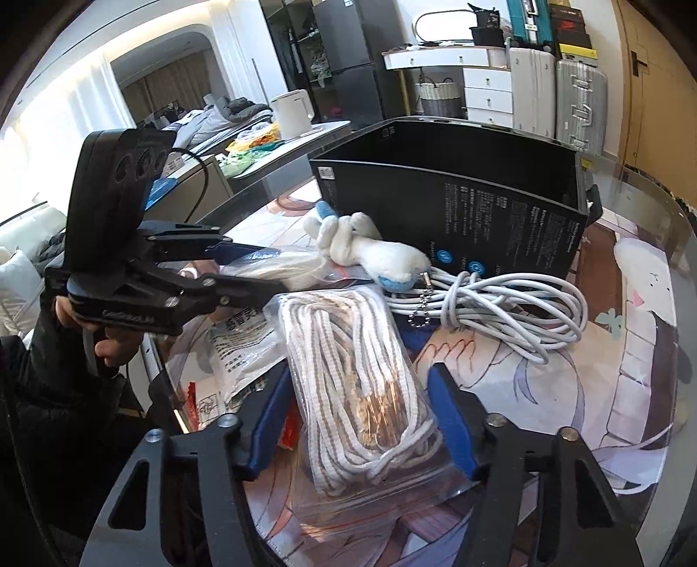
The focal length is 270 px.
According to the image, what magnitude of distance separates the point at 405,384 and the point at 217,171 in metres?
0.806

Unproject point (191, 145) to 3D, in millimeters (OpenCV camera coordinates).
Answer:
(-1279, -1184, 1451)

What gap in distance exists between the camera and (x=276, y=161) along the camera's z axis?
0.835 meters

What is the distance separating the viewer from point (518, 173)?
0.179 metres

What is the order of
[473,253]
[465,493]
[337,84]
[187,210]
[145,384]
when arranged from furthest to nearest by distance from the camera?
[337,84], [187,210], [145,384], [473,253], [465,493]

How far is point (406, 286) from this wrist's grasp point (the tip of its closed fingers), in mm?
51

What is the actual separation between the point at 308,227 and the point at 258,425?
15.3cm

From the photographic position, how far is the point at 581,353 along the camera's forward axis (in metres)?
0.114

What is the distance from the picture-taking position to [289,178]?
1.211ft

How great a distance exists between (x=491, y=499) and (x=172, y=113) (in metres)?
5.310

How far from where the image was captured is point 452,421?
83mm

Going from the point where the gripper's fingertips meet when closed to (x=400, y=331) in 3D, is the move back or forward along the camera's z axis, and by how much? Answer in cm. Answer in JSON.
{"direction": "forward", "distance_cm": 2.3}

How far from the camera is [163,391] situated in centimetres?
15.2

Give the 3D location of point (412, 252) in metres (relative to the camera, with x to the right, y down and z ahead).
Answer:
(0.028, -0.028, 0.147)

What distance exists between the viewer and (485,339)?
137 millimetres

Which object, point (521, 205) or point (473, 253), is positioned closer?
point (521, 205)

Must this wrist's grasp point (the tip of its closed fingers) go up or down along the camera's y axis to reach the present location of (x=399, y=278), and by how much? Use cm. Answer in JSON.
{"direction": "up", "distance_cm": 4.9}

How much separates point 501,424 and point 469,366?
5.9 centimetres

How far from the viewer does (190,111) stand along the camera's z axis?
2912 mm

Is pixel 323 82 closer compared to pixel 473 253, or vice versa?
pixel 473 253

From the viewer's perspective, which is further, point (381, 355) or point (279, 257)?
point (279, 257)

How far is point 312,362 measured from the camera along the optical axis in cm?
11.0

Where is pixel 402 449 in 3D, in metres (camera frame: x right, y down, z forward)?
(0.015, 0.055, 0.090)

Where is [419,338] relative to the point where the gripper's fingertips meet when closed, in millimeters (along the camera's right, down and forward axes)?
(31, -16, 18)

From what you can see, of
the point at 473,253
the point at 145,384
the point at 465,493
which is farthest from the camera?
the point at 145,384

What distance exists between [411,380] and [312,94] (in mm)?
3114

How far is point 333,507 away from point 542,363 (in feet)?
0.416
